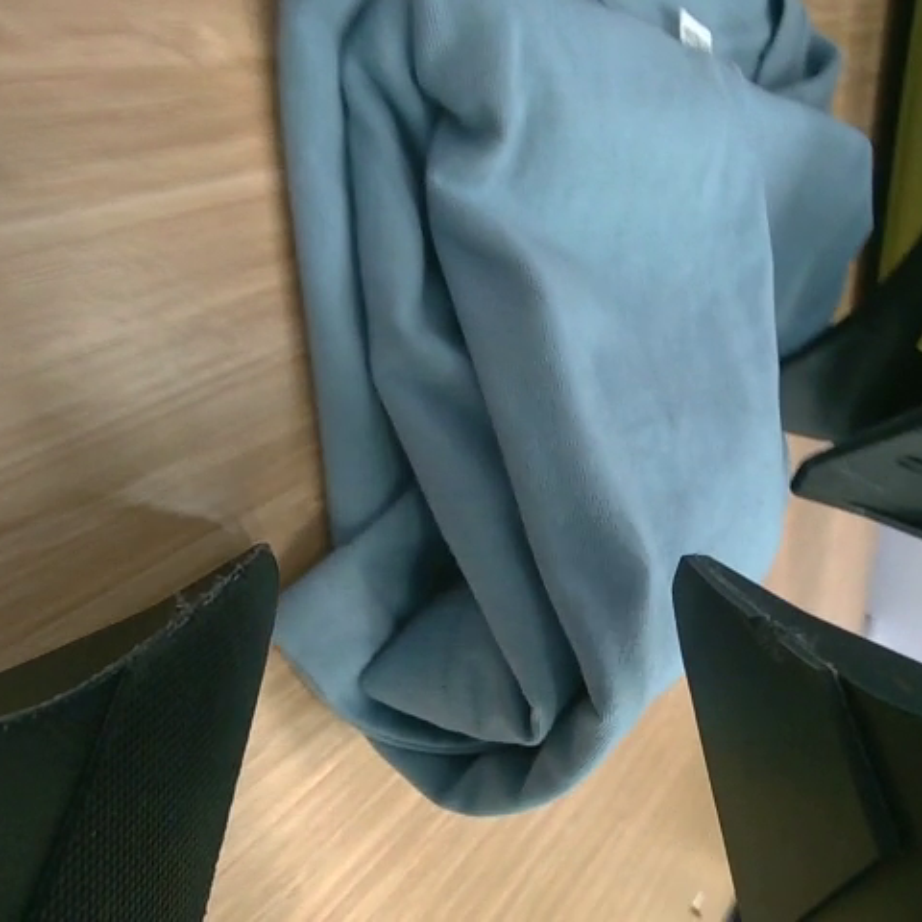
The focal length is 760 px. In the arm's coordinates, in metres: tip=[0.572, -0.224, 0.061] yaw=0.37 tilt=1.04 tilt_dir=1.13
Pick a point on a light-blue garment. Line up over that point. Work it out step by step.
Light-blue garment: pixel (575, 221)
Spot straight below the gripper: (474, 555)
Error right in the image ~ 0.041 m
Error up in the image ~ 0.065 m
Image right, in the arm's axes = (cos(yaw), sin(yaw)) = (cos(0.37), sin(0.37)) = (0.932, 0.362)
Image up, in the arm's axes = (-sin(yaw), cos(yaw)) = (-0.362, 0.932)
Move = error right * image right + error up * image up = 0.041 * (0.932, 0.362) + 0.065 * (-0.362, 0.932) = (0.015, 0.075) m
New position = tip + move = (0.572, -0.224) + (0.015, 0.075) = (0.587, -0.149) m
Distance to move = sqrt(0.015**2 + 0.075**2) = 0.076 m
Lined up before the move (within 0.02 m)? 0.076 >= 0.02, so no
